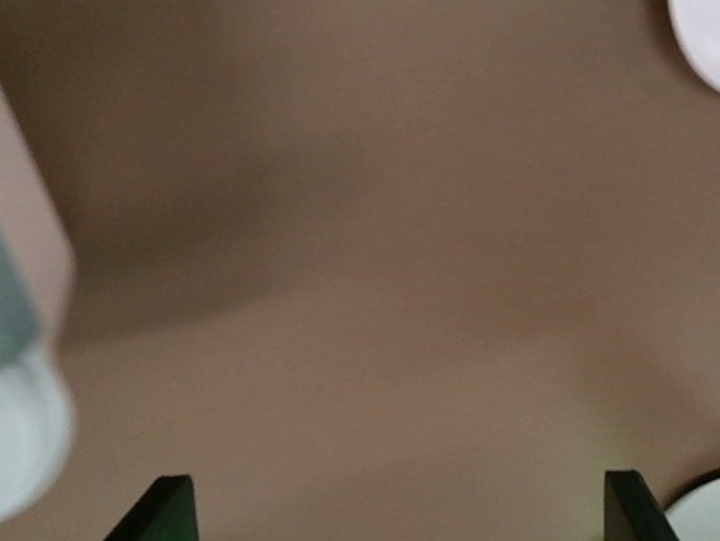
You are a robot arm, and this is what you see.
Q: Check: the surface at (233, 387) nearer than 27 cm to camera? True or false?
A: False
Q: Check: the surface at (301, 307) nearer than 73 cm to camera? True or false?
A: True
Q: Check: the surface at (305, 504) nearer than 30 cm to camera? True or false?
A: False
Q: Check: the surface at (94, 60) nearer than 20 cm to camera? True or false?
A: False
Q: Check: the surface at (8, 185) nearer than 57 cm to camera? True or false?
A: True
